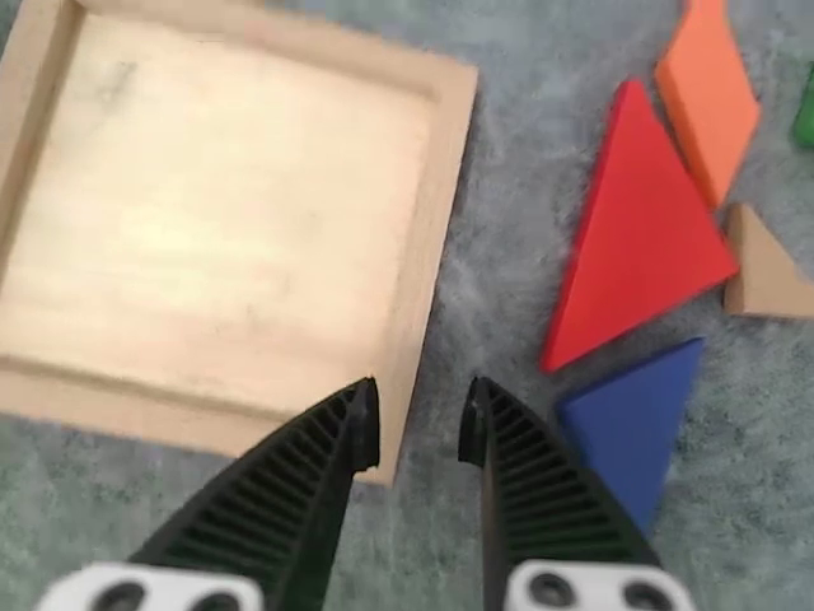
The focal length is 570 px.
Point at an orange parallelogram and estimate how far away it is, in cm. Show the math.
Location: (707, 96)
Edge pixels: (667, 115), (752, 88)
Span in the image = sqrt((752 - 667)^2 + (115 - 88)^2) = 89 px
Physical span: about 2.9 cm
Distance from the camera = focal length * physical span / span in the image = 570 * 2.9 / 89 = 18.6 cm
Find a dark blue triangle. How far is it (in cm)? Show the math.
Location: (630, 420)
Edge pixels: (555, 402), (675, 437)
Span in the image = sqrt((675 - 555)^2 + (437 - 402)^2) = 125 px
Physical span: about 3.5 cm
Distance from the camera = focal length * physical span / span in the image = 570 * 3.5 / 125 = 16.0 cm
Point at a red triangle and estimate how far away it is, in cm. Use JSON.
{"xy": [635, 243], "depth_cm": 17.0}
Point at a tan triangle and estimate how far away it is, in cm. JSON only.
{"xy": [763, 273], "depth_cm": 17.5}
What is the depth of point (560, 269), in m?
0.174
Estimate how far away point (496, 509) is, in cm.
8.9
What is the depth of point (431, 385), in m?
0.164
